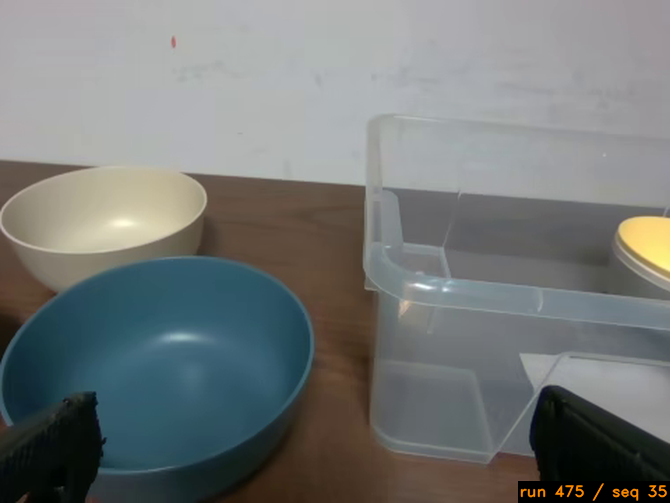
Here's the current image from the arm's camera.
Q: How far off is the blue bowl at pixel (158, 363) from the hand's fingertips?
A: It's 0.254 metres.
